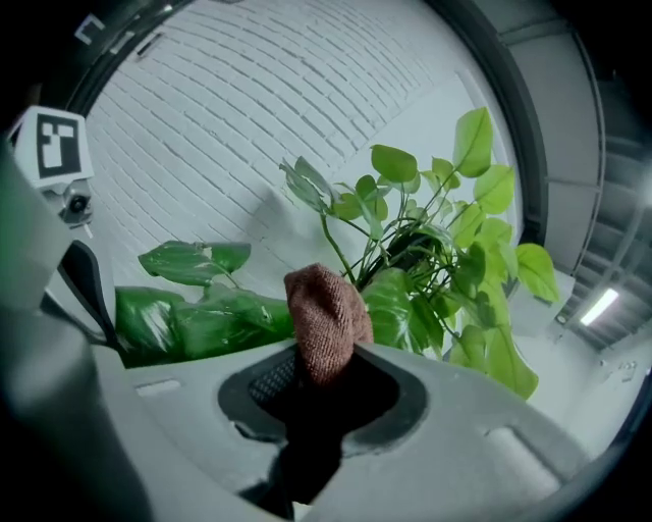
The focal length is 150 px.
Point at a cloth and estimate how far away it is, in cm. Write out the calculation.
Pixel: (327, 318)
Edges: (316, 264), (344, 372)
Apparent size = sqrt((344 - 316)^2 + (372 - 264)^2) = 112 px
Physical size ≈ 6.9 cm
Depth = focal length * physical size / apparent size = 150 * 6.9 / 112 = 9.2 cm
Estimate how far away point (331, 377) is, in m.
0.07
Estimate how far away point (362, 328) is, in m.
0.10
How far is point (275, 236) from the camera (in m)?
0.55
